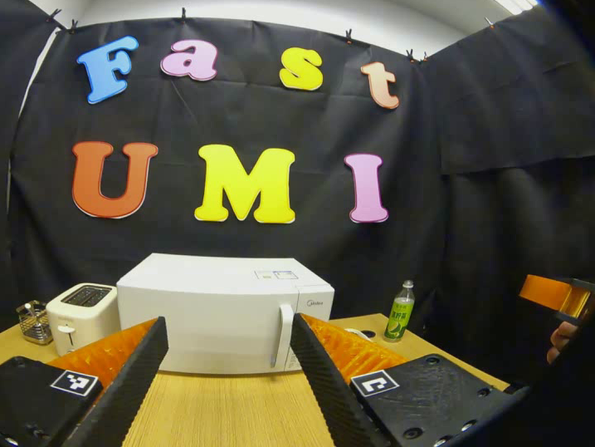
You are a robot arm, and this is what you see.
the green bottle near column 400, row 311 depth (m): 0.654
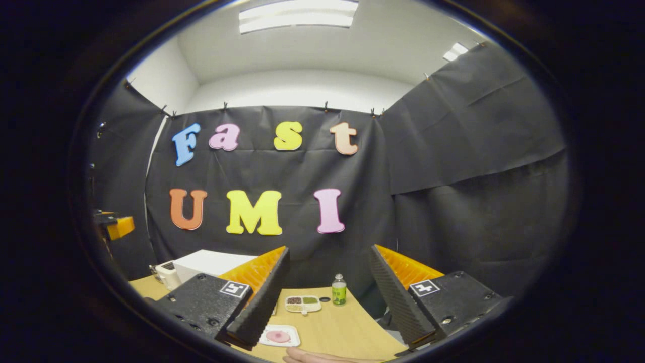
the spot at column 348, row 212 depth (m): 0.983
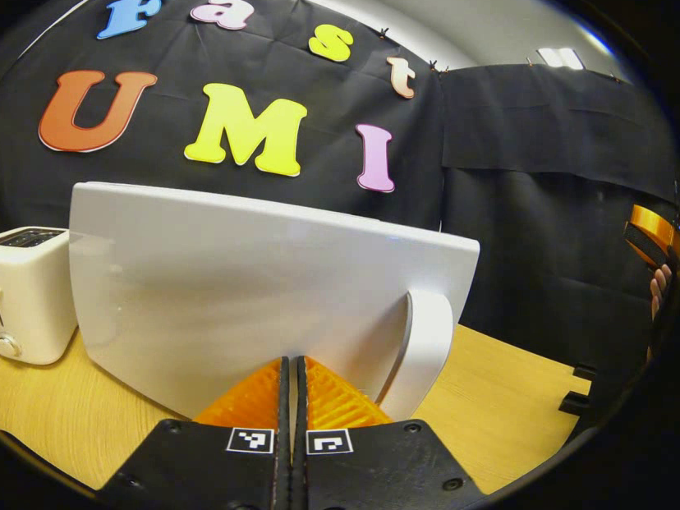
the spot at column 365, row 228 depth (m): 0.133
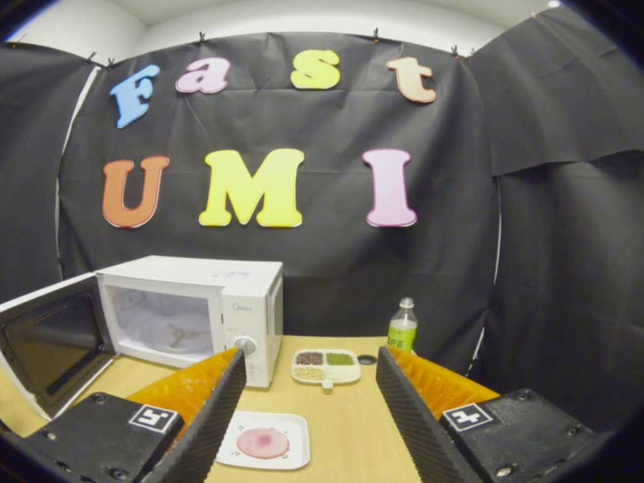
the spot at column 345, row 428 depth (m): 0.355
